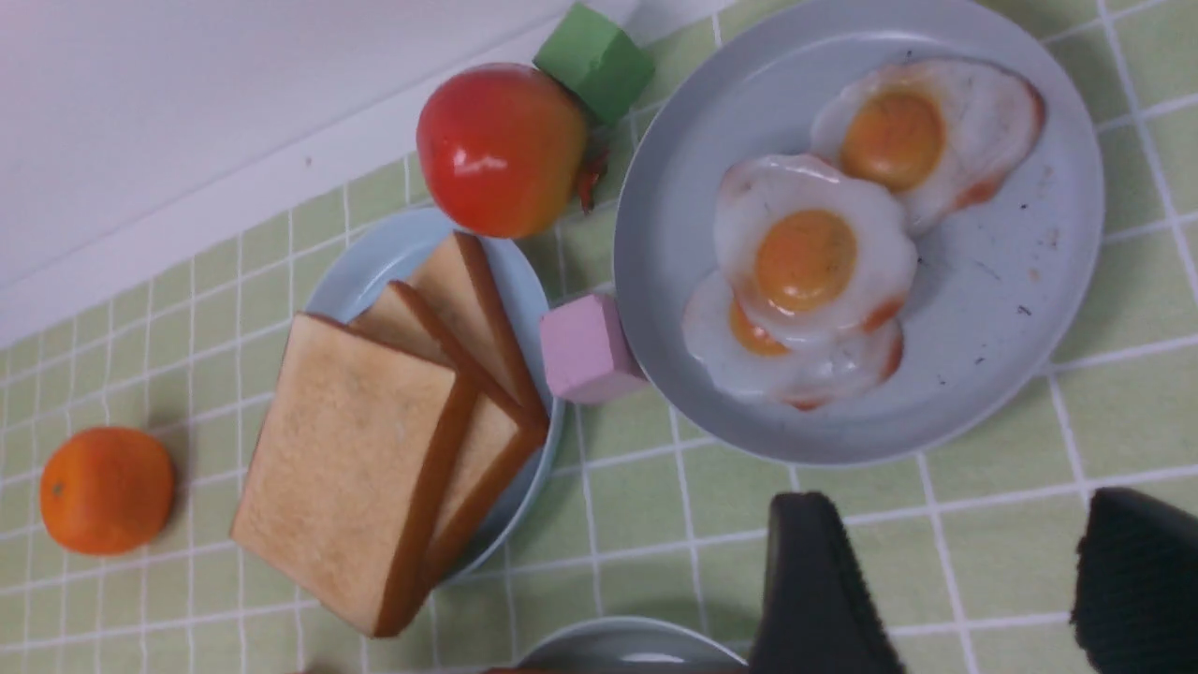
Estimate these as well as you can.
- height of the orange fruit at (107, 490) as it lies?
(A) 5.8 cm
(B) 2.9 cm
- (A) 5.8 cm
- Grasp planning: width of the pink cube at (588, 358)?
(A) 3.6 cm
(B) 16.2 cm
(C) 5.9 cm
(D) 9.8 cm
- (A) 3.6 cm
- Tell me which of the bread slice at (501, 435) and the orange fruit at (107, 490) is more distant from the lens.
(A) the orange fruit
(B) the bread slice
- (A) the orange fruit
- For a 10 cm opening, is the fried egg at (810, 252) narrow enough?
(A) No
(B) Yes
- (B) Yes
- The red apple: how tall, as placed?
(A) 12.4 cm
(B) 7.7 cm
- (B) 7.7 cm
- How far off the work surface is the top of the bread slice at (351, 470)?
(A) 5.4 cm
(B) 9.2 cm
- (A) 5.4 cm
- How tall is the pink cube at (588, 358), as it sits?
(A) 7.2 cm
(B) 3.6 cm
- (B) 3.6 cm
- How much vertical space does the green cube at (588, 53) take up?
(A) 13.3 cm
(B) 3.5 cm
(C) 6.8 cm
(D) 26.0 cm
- (B) 3.5 cm
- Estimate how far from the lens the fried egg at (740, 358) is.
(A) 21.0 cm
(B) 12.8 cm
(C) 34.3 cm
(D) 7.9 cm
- (C) 34.3 cm
